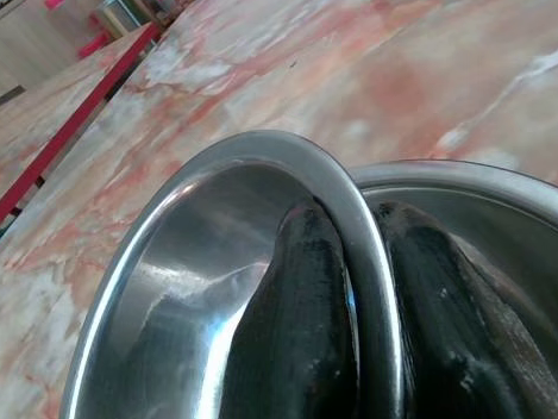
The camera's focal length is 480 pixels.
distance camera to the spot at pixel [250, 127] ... 353 mm.
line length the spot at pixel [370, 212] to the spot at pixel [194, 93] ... 433 mm.
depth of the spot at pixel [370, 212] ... 79 mm.
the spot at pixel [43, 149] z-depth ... 683 mm.
